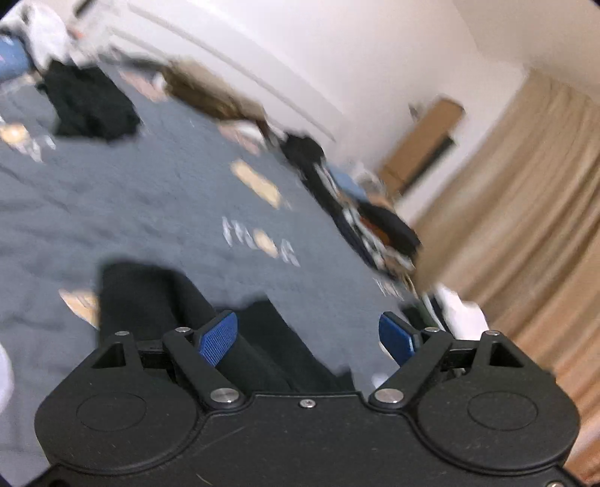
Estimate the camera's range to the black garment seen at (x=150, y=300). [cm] 23.4 cm.
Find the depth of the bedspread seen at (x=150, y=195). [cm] 40.0 cm.
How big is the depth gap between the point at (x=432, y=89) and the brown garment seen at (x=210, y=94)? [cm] 83.9 cm.
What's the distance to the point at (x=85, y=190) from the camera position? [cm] 29.0 cm.
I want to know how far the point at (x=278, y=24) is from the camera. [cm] 126.9 cm.
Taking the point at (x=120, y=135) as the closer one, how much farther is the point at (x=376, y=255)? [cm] 57.6 cm.
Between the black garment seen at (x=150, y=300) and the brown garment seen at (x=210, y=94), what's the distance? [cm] 124.1 cm.
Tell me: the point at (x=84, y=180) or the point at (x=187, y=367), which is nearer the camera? The point at (x=187, y=367).
